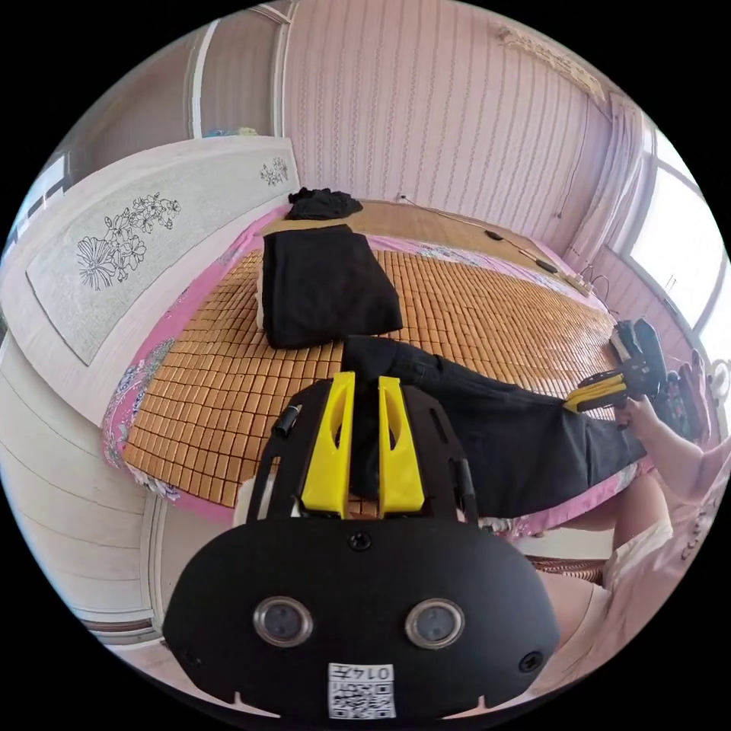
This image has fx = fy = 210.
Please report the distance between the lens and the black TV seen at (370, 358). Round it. There isn't a black TV in this view.
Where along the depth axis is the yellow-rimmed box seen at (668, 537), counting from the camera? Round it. I can't tell, because I don't see any yellow-rimmed box.
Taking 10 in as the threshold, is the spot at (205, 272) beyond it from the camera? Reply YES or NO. YES
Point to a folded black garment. (319, 285)
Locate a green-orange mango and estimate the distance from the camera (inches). This photo doesn't show any green-orange mango.
